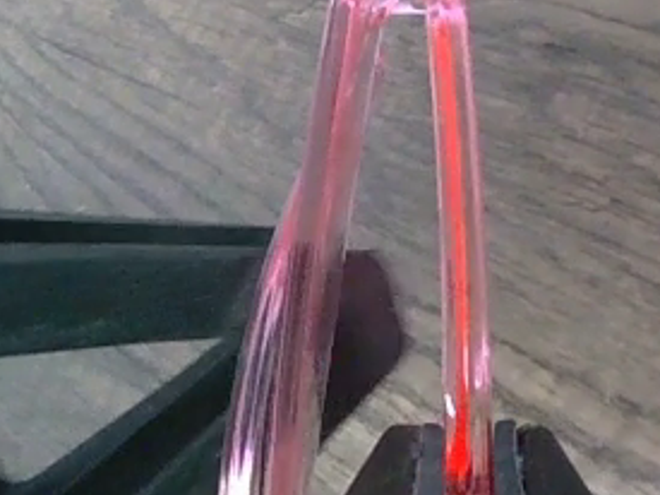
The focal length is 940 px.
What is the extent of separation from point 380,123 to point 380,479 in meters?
0.16

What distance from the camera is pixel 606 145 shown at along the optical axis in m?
0.20

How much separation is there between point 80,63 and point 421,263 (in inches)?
5.51

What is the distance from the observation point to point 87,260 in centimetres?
10.8

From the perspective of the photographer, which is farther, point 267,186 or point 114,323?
point 267,186

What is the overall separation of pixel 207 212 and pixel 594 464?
0.396ft

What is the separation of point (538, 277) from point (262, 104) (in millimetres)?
94

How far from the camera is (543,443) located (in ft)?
0.29

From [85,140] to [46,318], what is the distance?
0.627ft

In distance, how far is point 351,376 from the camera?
0.404 feet

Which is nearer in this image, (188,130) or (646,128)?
(646,128)

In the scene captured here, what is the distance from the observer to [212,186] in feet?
0.84

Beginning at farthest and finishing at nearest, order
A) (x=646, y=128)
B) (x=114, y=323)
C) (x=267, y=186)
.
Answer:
1. (x=267, y=186)
2. (x=646, y=128)
3. (x=114, y=323)

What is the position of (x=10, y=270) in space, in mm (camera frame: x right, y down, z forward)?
(-33, 2, 102)

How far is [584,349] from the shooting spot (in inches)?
7.52

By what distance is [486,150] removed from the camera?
0.21 meters

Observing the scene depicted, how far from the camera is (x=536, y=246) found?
202mm

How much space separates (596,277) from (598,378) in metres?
0.02

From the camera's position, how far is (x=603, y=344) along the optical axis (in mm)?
189

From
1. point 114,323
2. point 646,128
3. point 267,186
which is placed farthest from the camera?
point 267,186

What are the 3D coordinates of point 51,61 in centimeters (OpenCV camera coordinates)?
(-8.7, -5.9, 30.4)

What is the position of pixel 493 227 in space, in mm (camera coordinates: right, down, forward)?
(37, -5, 209)

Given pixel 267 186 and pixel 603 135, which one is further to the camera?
pixel 267 186
